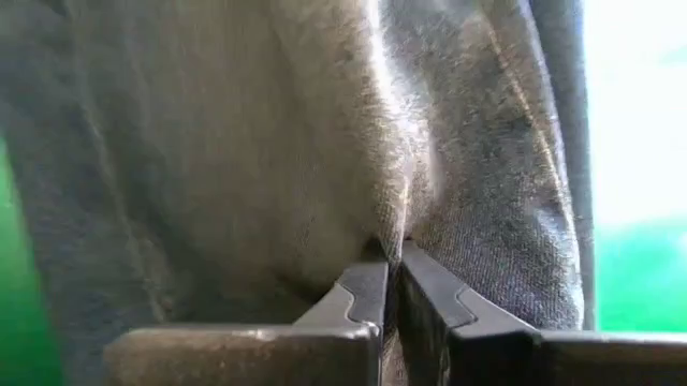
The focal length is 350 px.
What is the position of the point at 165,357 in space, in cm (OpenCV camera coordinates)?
(-1.9, 1.7, 3.5)

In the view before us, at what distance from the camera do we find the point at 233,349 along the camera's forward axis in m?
0.035

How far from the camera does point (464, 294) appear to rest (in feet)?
0.226

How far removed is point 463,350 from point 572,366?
0.017m

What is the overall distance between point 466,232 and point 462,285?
4.5 cm

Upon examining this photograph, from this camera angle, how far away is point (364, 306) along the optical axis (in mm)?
65

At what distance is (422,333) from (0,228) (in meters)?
0.136

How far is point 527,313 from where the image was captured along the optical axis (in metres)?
0.111

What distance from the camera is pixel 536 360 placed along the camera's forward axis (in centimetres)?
3.4

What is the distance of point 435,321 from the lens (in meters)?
0.062

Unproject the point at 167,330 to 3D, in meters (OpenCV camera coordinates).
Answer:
(-0.018, 0.014, 0.036)

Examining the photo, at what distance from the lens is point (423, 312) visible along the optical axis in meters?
0.069

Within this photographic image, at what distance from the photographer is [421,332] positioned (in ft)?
0.229

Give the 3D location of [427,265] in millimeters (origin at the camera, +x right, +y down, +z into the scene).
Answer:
(20, 17, 83)

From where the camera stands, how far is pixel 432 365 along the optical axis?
0.065m

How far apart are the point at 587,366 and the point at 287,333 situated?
3.0 centimetres
